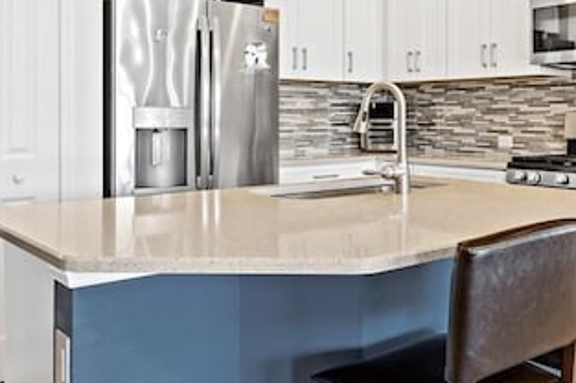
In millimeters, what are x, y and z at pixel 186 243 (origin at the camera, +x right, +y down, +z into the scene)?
(-190, 98, 1415)

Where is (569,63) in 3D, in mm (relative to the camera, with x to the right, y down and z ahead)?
(1520, -688, 3535)

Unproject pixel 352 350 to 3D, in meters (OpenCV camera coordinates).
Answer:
(0.16, 0.38, 1.72)

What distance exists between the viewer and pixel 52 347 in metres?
1.66

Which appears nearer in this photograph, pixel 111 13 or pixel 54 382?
pixel 54 382

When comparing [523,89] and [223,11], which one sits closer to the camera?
[223,11]

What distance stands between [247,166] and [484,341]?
265 centimetres

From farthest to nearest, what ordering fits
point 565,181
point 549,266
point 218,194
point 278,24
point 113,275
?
point 278,24 > point 565,181 > point 218,194 > point 113,275 > point 549,266

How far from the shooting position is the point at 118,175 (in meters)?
3.43

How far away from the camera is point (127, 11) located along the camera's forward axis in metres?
3.39

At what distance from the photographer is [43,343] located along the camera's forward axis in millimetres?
1721

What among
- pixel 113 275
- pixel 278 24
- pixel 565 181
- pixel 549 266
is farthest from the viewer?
pixel 278 24

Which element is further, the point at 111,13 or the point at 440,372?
the point at 111,13

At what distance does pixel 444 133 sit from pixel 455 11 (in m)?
1.01

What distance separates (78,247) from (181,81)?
223 cm

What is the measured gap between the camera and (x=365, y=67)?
4.78 m

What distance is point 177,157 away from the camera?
3.57 meters

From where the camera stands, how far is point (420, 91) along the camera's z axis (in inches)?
203

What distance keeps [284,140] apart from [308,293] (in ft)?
10.5

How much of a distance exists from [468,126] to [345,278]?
334cm

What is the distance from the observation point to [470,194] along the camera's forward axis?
2.24 meters

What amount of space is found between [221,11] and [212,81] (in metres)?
0.37

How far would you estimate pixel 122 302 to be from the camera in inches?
61.5
